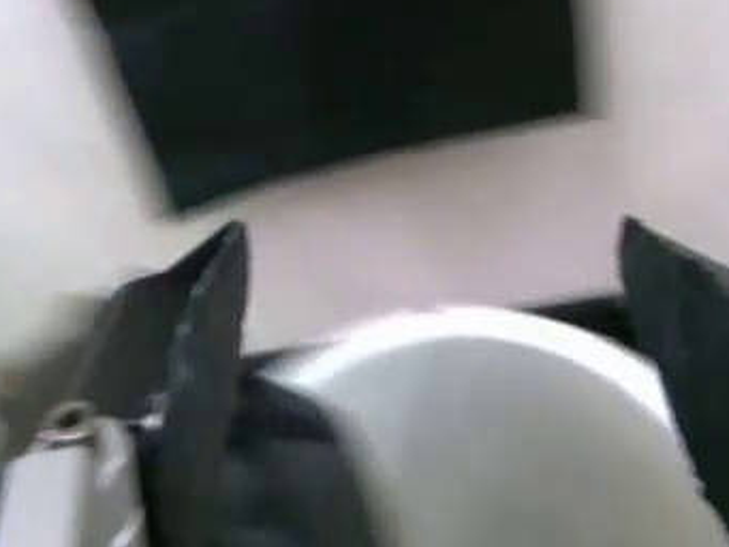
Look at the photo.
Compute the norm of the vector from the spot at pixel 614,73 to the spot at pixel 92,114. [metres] 0.365 metres
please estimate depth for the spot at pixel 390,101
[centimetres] 43.6 centimetres
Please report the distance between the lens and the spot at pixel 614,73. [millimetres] 457 millimetres
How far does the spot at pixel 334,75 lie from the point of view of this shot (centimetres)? 43.0 centimetres
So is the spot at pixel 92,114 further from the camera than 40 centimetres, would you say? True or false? True
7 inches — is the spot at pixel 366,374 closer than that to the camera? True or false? False
